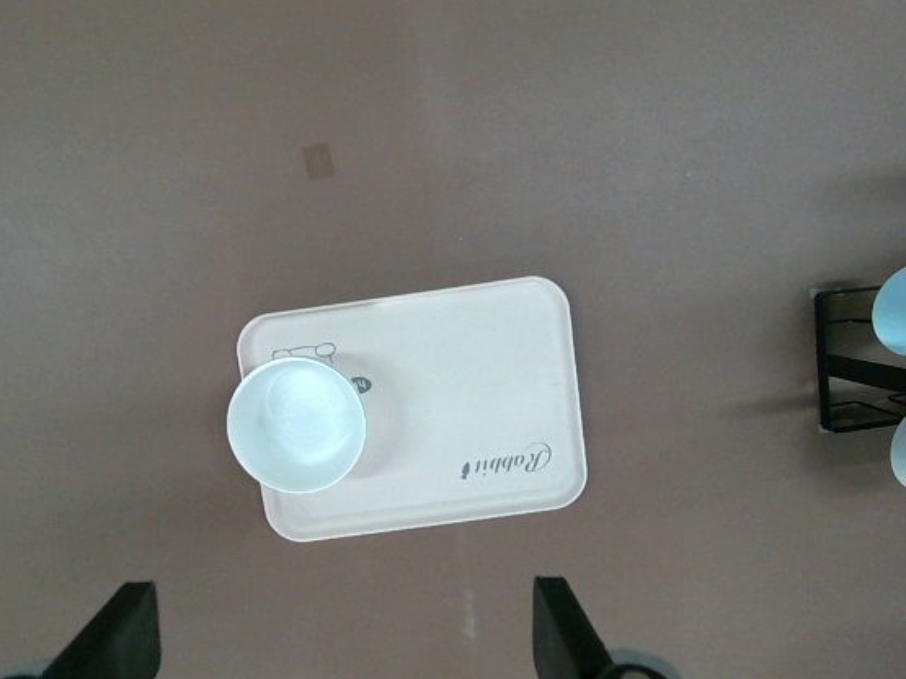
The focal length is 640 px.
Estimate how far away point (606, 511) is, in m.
0.600
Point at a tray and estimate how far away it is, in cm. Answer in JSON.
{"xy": [482, 394], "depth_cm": 58.8}
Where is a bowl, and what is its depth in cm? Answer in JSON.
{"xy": [296, 426], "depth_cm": 58.2}
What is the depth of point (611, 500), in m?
0.599
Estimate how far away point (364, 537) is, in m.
0.610
